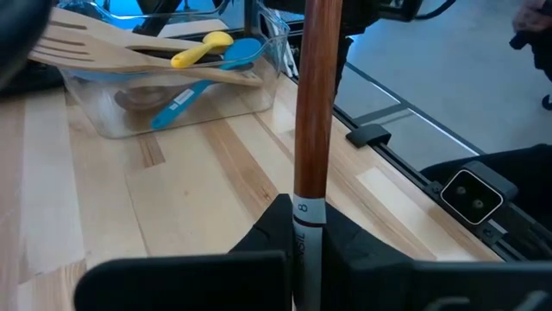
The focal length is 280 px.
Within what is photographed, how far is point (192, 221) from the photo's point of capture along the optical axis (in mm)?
259

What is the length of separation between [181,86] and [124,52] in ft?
0.277

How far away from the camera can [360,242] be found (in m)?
0.067

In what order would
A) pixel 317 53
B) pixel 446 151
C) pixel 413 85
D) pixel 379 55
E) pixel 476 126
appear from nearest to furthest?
1. pixel 317 53
2. pixel 446 151
3. pixel 476 126
4. pixel 413 85
5. pixel 379 55

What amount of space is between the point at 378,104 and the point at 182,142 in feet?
6.582

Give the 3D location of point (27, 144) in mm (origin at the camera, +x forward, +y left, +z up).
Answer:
(312, 283, 15)

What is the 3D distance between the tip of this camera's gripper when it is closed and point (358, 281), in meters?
0.057

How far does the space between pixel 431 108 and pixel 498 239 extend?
2.137 m

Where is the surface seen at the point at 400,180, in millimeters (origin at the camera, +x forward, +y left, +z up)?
(316, -139, -26)

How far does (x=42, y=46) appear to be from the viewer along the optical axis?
0.224 metres

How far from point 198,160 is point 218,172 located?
30 millimetres

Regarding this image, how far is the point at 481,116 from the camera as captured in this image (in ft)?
6.828

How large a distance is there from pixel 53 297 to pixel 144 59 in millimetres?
218

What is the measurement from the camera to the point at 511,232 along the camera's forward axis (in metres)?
0.251

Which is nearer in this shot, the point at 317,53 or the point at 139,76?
the point at 317,53

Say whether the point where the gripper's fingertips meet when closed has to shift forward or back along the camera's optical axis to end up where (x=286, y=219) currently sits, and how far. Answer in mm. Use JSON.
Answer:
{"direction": "back", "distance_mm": 29}

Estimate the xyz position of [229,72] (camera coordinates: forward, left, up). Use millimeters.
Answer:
(381, 66, 117)

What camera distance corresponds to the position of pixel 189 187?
11.27 inches

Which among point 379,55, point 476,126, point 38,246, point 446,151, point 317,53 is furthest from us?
point 379,55

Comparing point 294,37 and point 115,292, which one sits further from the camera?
point 294,37

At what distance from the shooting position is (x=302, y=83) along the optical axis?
0.071m

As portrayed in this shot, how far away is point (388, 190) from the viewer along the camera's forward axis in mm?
305

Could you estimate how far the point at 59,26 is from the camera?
25.4 centimetres

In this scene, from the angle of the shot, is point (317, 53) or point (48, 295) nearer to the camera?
point (317, 53)

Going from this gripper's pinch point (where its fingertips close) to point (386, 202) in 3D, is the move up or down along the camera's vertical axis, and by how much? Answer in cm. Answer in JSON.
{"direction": "down", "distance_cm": 2.7}

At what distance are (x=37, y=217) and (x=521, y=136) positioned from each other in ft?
8.370

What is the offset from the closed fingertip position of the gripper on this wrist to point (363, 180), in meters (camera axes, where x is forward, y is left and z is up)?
(0.202, -0.085, -0.006)
